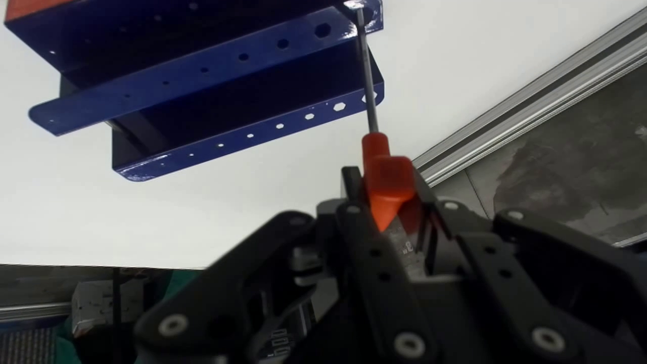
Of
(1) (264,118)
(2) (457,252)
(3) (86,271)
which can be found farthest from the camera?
(3) (86,271)

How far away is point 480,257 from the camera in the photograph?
94 millimetres

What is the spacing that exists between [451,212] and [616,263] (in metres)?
0.04

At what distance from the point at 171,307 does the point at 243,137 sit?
16.2 centimetres

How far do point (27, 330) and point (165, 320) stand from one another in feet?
11.26

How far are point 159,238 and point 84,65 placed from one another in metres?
0.38

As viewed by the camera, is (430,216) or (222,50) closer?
(430,216)

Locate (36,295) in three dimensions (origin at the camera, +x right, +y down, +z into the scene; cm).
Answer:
(-201.8, 78.9, 259.6)

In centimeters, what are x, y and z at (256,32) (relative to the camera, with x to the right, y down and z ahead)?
(-3.2, -7.0, 17.2)

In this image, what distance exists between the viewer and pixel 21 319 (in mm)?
2641

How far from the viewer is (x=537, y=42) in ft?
1.21

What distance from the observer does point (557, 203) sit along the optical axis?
1.486 feet

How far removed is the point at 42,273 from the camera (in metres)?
2.35

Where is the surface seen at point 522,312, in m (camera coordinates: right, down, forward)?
(0.040, 0.027, 0.076)

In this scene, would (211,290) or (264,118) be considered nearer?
(211,290)

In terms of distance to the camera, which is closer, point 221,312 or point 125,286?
point 221,312

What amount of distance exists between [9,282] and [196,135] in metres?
2.94

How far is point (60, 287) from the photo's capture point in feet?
8.48

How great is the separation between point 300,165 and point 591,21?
0.34 meters

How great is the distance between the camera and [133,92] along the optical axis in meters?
0.18

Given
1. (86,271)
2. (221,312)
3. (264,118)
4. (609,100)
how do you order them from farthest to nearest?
(86,271) > (609,100) > (264,118) > (221,312)

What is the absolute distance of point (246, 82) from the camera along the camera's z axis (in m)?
0.24

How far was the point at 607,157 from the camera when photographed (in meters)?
0.42
